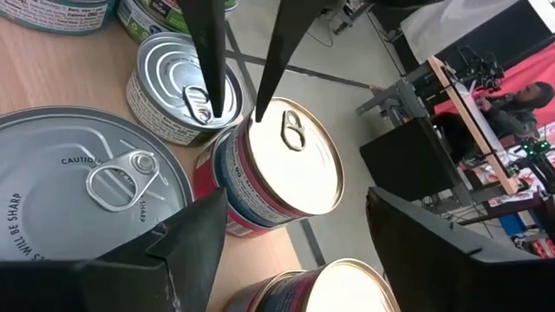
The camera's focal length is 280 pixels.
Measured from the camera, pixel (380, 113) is 3.02 meters away.
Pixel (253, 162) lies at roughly 0.16 meters from the camera.
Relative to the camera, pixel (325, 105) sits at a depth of 2.37 meters.
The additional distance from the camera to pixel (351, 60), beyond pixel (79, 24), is 3.07 meters.
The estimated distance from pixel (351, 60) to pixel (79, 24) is 3.38 meters.
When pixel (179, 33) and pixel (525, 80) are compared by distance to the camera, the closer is pixel (179, 33).
